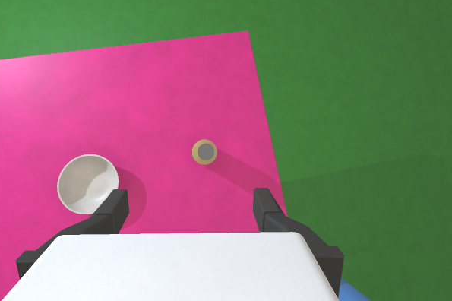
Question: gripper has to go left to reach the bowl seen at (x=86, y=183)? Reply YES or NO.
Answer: YES

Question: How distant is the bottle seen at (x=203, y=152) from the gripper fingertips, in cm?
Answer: It measures 27.1 cm.

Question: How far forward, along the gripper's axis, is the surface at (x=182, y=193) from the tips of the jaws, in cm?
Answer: 32.4 cm in the pointing direction.

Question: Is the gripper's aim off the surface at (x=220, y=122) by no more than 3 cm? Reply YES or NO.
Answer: NO

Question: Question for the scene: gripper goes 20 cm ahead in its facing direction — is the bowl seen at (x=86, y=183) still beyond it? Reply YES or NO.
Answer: YES

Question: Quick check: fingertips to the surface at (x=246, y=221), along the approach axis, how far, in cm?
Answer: I'd say 31.2 cm.

